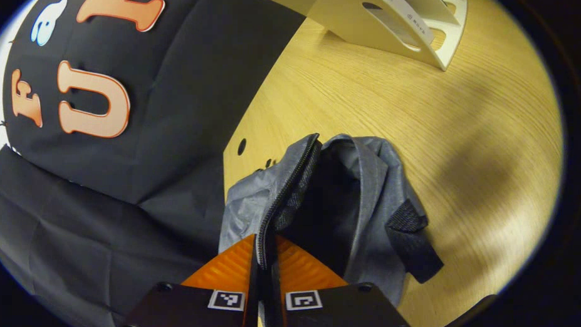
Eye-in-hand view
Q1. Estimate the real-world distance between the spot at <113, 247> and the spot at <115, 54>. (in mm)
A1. Approximately 838 millimeters

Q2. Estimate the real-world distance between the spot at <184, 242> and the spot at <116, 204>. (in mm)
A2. Approximately 392 millimeters

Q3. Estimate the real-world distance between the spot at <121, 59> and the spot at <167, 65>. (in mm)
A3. Approximately 155 millimeters

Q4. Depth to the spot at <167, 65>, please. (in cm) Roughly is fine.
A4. Approximately 43 centimeters

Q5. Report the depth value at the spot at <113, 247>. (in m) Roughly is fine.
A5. Approximately 0.52 meters

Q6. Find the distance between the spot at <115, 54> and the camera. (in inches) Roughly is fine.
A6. Approximately 13 inches

